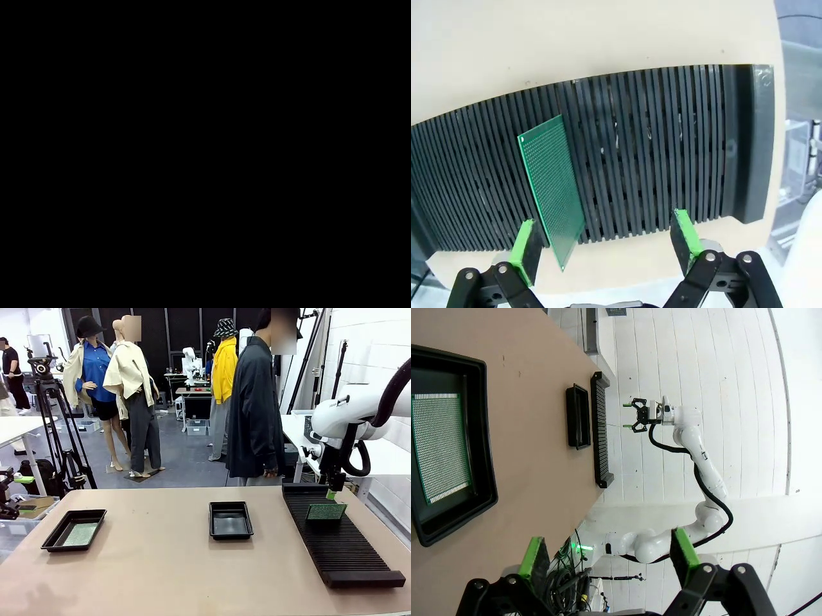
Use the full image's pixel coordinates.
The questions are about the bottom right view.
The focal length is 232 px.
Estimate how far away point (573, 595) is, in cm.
89.7
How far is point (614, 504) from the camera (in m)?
2.179
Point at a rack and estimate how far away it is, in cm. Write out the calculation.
Position in the image: (601, 430)
Endpoints: (598, 371), (604, 488)
Apparent size = sqrt((604 - 598)^2 + (488 - 371)^2) = 117 px
Actual size: about 47.3 cm
Distance from the camera = focal length * actual size / apparent size = 232 * 47.3 / 117 = 93.8 cm
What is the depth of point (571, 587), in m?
0.879
